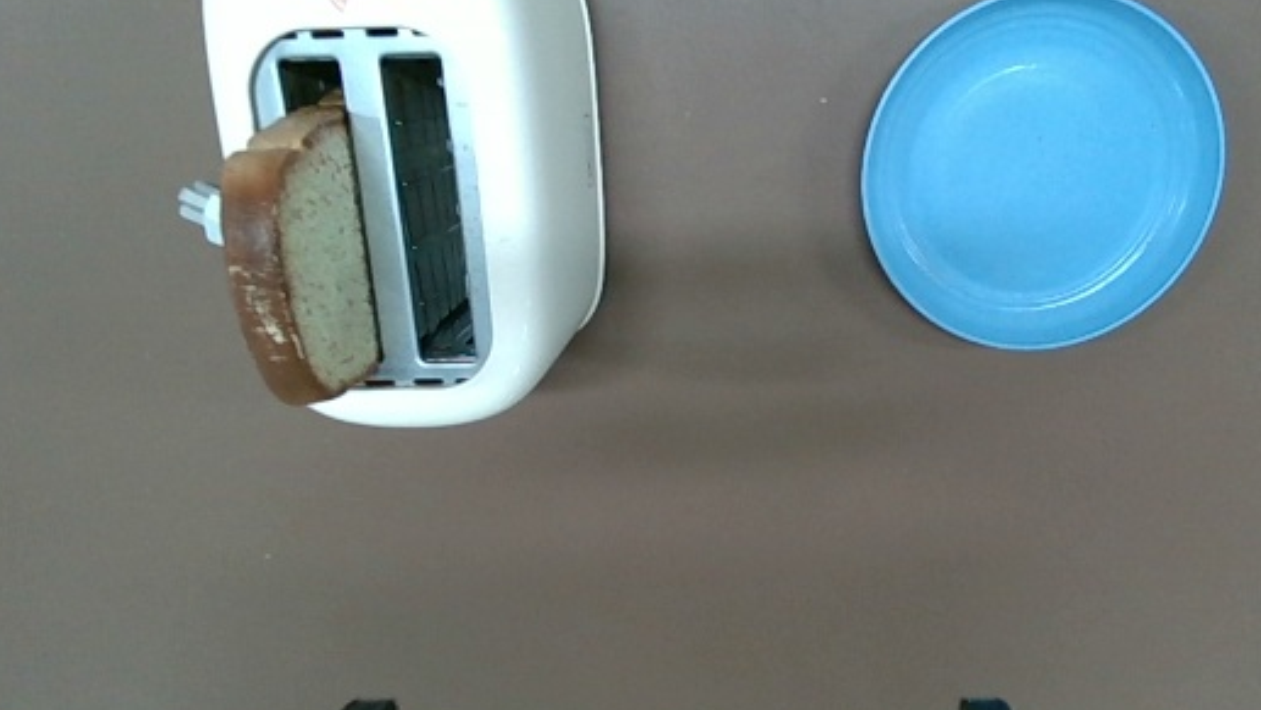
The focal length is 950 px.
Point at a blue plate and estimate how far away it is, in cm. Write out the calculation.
Position in the image: (1045, 142)
Endpoints: (864, 167), (1223, 167)
Size in pixels = 1223 - 864 = 359 px
Real size: about 19.6 cm
Distance from the camera = focal length * real size / size in pixels = 950 * 19.6 / 359 = 51.9 cm
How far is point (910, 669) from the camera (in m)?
0.647
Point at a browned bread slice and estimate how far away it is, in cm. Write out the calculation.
Position in the image: (298, 267)
Endpoints: (278, 122), (316, 400)
Size in pixels = sqrt((316 - 278)^2 + (400 - 122)^2) = 281 px
Real size: about 10.5 cm
Distance from the camera = focal length * real size / size in pixels = 950 * 10.5 / 281 = 35.5 cm
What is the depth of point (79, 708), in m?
0.676
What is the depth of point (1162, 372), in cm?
57.6
